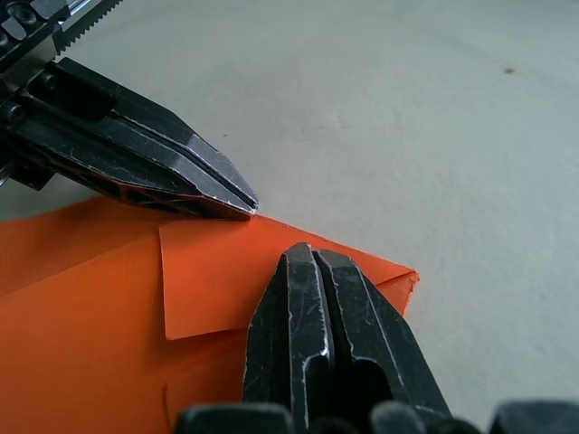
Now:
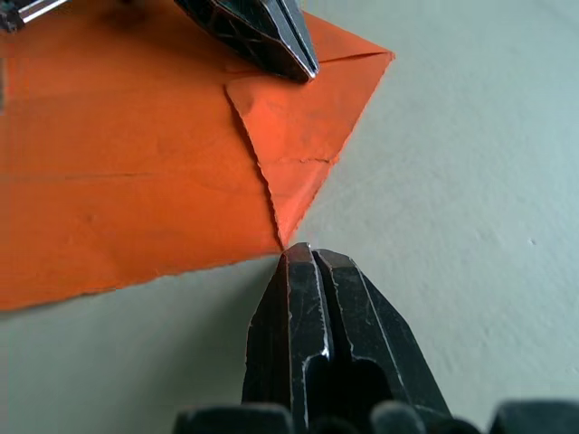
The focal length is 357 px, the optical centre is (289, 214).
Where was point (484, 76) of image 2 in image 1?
[565, 274]
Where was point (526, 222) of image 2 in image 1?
out of view
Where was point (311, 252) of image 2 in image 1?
on the gripper
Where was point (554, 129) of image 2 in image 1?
out of view
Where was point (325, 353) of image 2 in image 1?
on the gripper
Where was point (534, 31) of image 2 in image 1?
out of view
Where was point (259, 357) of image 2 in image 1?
on the gripper
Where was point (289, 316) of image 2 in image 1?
on the gripper
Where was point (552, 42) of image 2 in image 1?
out of view
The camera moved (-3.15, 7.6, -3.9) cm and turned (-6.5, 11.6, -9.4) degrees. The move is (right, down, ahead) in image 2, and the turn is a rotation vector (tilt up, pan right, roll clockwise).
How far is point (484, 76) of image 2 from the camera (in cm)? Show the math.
Match in image 1: (565, 274)
Lens distortion: small
With the camera's turn undone = (565, 274) rotated by (6.5, -11.6, 9.4) degrees = (453, 261)
Disparity in y = 261 − 76 = 185 px
Pixels from centre = 261 − 214 = 47 px
Depth = (focal length × move down − pixels from centre × move ahead) / disparity = (357 × 7.6 − 47 × (-3.9)) / 185 = (2713.2 − (-183.3)) / 185 = 2896.5 / 185 = 15.7 cm
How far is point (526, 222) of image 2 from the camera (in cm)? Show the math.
Match in image 1: out of view, so can't triangulate
Estimated depth ≈ 12.1 cm
